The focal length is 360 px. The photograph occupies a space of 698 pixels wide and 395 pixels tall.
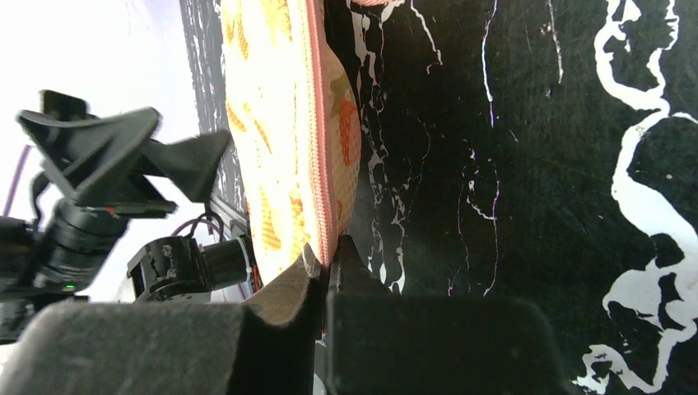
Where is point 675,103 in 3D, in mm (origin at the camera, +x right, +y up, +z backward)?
(87, 26, -95)

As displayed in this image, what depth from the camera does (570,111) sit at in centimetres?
11.7

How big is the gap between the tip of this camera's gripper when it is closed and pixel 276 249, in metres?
0.057

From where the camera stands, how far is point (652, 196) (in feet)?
0.336

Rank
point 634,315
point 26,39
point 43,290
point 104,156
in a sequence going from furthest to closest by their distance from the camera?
point 26,39 → point 43,290 → point 104,156 → point 634,315

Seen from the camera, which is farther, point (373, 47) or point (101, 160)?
point (101, 160)

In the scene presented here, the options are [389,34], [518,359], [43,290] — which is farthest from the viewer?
[43,290]

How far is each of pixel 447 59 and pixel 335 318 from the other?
0.480 feet

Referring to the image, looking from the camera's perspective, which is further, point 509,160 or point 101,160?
point 101,160

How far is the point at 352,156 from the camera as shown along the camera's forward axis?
5.10 inches

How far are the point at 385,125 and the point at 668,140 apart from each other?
0.127 m

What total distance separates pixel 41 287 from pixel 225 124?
0.947 ft

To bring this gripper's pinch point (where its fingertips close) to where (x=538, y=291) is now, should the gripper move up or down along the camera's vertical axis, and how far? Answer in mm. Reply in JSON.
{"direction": "down", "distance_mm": 18}

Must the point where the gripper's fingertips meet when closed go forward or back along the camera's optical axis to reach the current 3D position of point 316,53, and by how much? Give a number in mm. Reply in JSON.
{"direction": "back", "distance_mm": 50}

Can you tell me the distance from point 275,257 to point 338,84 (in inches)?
4.38

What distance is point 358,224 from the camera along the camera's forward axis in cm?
24.7

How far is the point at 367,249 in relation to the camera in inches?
9.53

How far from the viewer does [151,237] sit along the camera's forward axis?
2.331 ft

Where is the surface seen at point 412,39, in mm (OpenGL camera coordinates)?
(31, 78, -172)

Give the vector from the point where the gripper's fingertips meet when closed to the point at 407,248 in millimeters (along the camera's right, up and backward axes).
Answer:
(41, -9, -55)

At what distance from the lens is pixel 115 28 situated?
0.613 meters

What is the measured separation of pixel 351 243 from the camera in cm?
13.1

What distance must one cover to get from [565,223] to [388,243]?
0.359 ft

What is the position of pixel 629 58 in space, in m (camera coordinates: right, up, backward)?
(0.080, 0.041, -0.101)

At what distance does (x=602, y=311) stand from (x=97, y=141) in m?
0.320

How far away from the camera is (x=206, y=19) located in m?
0.500

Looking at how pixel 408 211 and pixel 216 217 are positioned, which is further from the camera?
pixel 216 217
